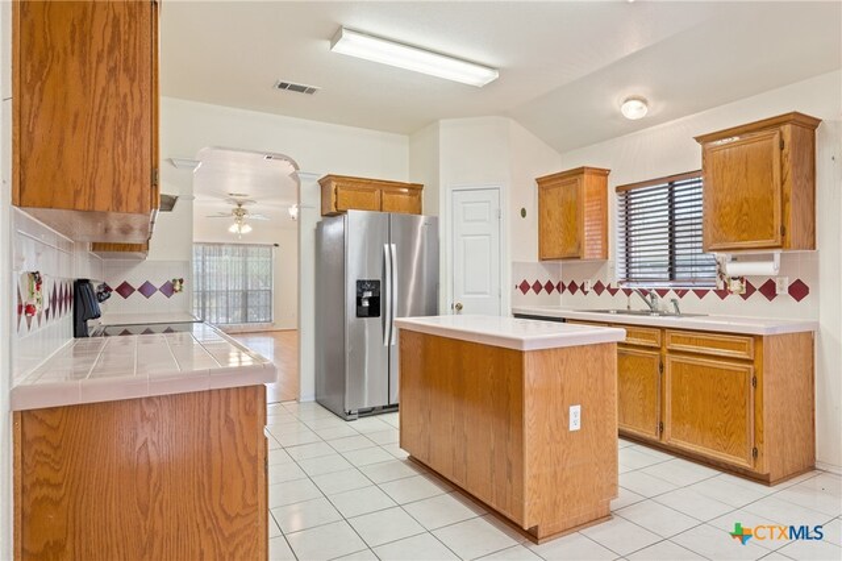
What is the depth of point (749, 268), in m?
3.279
